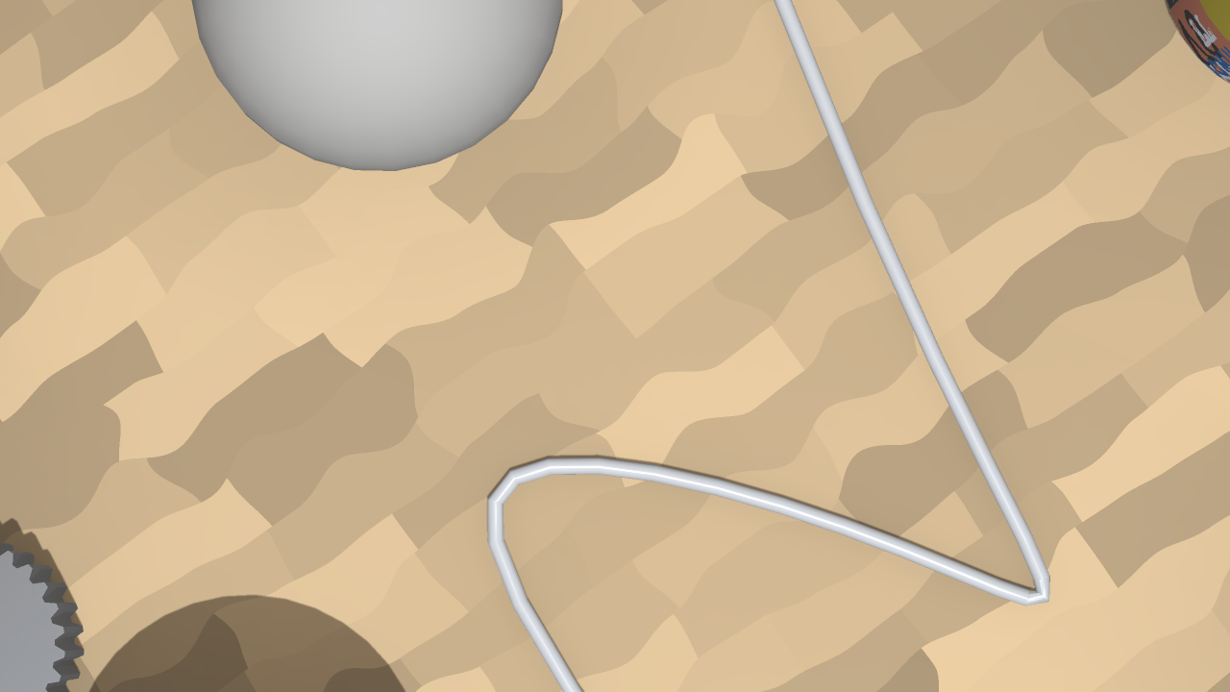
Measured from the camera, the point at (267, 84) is 58.6 centimeters away.
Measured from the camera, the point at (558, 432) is 63.4 centimeters away.
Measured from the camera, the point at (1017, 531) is 63.0 centimeters away.
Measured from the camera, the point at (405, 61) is 57.8 centimeters away.
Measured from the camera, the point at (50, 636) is 60.9 centimeters away.
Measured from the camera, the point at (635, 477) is 63.1 centimeters away.
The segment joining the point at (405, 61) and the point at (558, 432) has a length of 8.9 centimeters.
